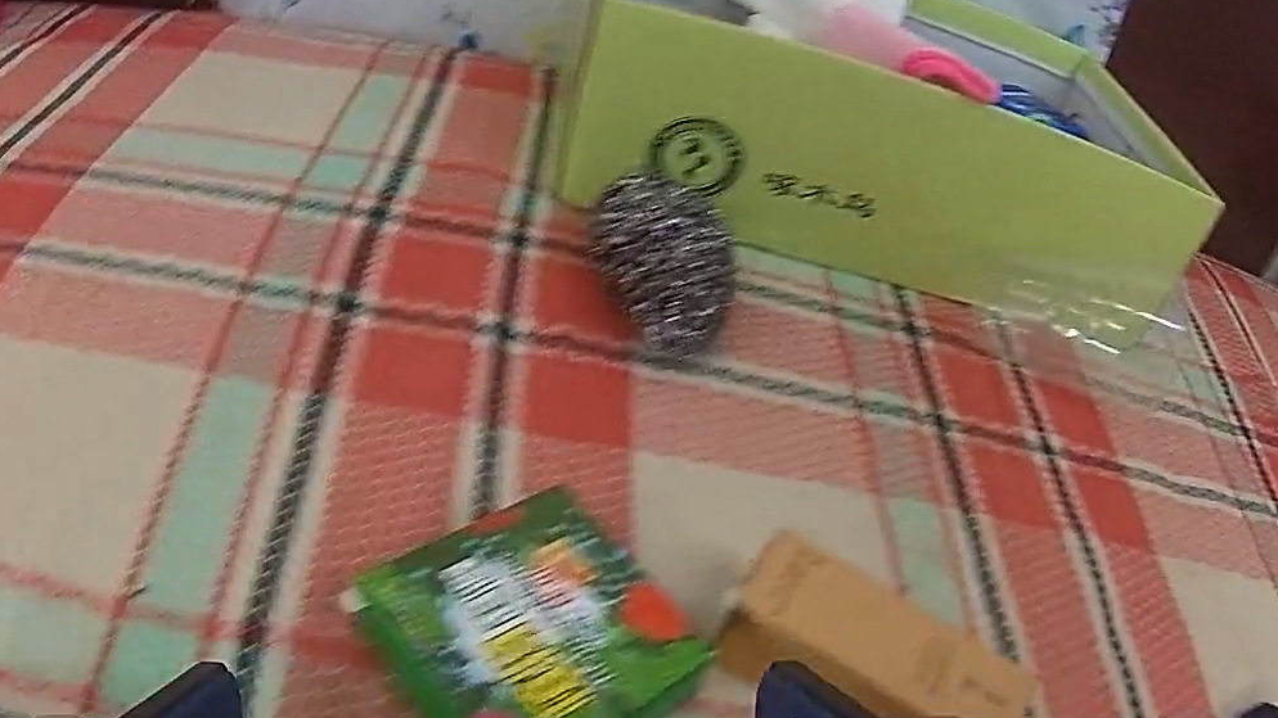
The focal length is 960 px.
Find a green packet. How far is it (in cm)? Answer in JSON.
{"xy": [527, 653], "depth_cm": 20.3}
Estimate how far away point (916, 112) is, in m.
0.305
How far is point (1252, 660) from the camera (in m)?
0.260
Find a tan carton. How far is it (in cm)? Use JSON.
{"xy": [874, 646], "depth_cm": 21.3}
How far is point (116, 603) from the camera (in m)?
0.212
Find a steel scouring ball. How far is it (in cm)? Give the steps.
Pixel: (662, 261)
Endpoints: (612, 293), (728, 229)
Size in pixels = sqrt((728 - 612)**2 + (293 - 229)**2) = 132 px
Real size ~ 4.3 cm
Depth = focal length * real size / size in pixels = 960 * 4.3 / 132 = 31.3 cm
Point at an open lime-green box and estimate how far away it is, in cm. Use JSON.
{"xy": [868, 177], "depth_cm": 33.0}
